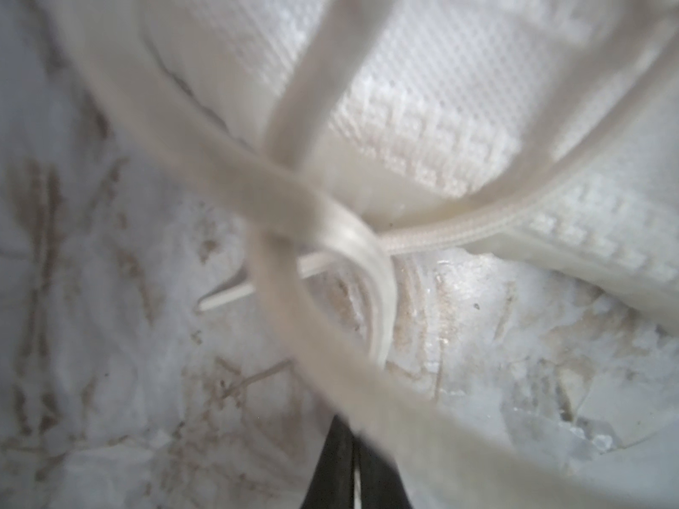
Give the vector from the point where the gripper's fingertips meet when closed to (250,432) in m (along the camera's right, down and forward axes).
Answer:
(-0.034, 0.001, 0.000)

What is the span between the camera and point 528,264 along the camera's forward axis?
8.5 cm

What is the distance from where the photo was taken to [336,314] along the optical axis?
0.285 feet

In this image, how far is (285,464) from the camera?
9.5 centimetres

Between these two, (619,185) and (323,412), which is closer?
(619,185)

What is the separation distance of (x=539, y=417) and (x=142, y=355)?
13.3cm

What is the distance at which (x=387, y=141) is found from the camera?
0.209 feet

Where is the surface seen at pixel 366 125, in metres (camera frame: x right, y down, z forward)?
(0.006, -0.026, 0.063)

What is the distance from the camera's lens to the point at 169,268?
8.3cm

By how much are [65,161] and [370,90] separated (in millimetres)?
79

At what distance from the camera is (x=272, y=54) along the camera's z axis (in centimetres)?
6.3

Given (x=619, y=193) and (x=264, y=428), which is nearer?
(x=619, y=193)

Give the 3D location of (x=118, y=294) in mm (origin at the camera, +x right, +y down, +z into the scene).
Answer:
(-62, 11, 84)

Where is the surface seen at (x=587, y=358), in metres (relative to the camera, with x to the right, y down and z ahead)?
(0.085, 0.033, 0.092)

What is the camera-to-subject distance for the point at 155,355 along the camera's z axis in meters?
0.09

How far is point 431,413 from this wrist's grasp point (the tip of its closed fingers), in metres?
0.03

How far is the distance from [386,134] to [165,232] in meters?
0.06

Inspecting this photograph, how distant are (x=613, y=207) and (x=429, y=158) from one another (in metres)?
0.04

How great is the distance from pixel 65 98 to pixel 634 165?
0.442 ft

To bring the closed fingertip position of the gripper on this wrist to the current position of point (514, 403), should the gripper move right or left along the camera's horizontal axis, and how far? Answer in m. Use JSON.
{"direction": "right", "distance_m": 0.055}

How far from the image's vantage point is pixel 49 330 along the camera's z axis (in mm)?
86

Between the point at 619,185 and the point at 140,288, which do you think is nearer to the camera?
the point at 619,185

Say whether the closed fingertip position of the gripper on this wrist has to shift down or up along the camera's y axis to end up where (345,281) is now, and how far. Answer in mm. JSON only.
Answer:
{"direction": "up", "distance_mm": 46}

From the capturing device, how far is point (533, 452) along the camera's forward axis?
98 millimetres
